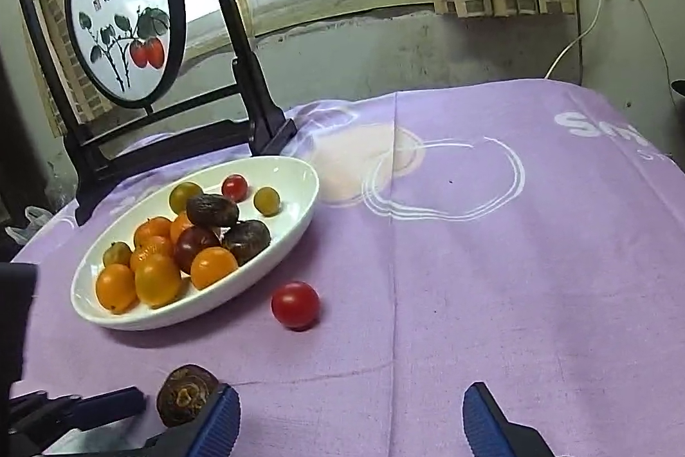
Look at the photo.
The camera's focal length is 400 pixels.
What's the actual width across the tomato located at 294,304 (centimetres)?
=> 3.1 cm
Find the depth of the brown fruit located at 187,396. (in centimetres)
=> 20.2 cm
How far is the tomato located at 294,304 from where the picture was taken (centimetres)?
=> 24.3 cm
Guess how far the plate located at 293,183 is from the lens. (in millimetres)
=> 371 mm
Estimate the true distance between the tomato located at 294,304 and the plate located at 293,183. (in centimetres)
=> 17.1 cm
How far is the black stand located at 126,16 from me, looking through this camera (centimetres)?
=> 36.3 cm
